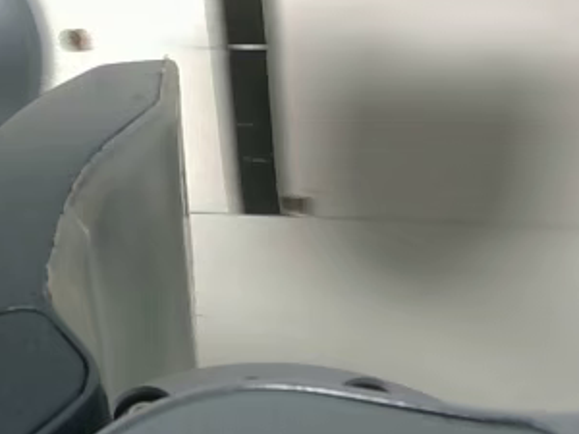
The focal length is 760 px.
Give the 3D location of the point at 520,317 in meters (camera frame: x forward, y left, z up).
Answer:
(0.308, -0.086, -0.037)

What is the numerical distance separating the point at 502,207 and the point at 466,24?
7.0 cm

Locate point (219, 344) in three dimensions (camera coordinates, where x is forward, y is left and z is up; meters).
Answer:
(0.332, 0.031, -0.055)

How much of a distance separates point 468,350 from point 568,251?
58 mm

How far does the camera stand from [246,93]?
26.8cm

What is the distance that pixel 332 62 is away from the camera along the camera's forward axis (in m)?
0.259

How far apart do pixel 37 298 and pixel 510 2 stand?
207 mm

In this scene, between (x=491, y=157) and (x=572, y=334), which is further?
(x=572, y=334)

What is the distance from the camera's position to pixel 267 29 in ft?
0.833

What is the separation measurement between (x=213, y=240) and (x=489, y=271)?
0.343 feet

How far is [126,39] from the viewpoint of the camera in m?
0.261

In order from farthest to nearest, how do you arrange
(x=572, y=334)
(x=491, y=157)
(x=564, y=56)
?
(x=572, y=334) > (x=491, y=157) > (x=564, y=56)

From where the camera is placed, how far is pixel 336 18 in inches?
9.84

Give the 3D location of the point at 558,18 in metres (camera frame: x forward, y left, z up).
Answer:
(0.244, -0.083, 0.062)

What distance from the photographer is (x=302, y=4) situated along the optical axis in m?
0.248

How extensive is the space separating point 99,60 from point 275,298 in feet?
0.395

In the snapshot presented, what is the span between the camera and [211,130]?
27.7cm

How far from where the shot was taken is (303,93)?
0.266 meters

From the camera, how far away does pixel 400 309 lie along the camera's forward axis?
312 mm

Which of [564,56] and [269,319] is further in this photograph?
[269,319]

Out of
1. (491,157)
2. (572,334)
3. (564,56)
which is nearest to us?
(564,56)

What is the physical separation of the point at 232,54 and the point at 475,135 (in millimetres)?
88

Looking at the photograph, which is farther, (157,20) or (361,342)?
(361,342)
